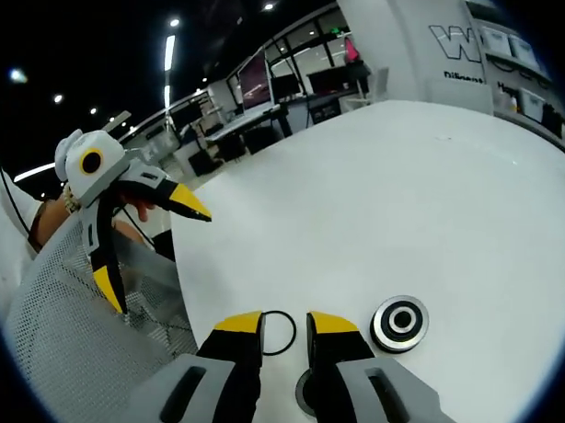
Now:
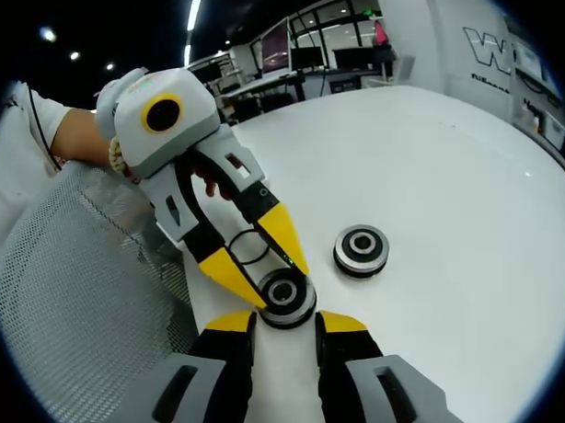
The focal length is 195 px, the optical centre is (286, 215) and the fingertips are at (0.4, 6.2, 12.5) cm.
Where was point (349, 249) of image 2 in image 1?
[388, 329]
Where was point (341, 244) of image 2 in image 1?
[380, 322]
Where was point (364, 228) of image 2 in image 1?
[400, 300]
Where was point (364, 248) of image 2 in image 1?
[405, 326]
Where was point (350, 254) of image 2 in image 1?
[389, 334]
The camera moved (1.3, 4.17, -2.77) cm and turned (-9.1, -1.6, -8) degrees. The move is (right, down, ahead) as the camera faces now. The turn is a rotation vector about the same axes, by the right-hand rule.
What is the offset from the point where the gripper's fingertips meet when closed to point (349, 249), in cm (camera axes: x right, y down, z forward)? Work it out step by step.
Match in image 1: (388, 329)
Lens distortion: too large to triangulate
Depth by eye ≈ 13.5 cm
Right of the camera ≈ 4.6 cm
Down from the camera ≈ 2.5 cm
From the fingertips = (right, down, depth) - fingertips = (4.6, 2.5, 13.5) - (0.4, 6.2, 12.5) = (4.2, -3.7, 1.0) cm
Between the fingers? no
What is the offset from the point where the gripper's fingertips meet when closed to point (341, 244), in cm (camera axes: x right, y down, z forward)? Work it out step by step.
Match in image 1: (380, 322)
Lens distortion: too large to triangulate
Depth by eye ≈ 14.0 cm
Right of the camera ≈ 4.1 cm
Down from the camera ≈ 2.1 cm
From the fingertips = (right, down, depth) - fingertips = (4.1, 2.1, 14.0) - (0.4, 6.2, 12.5) = (3.7, -4.1, 1.5) cm
Between the fingers? no
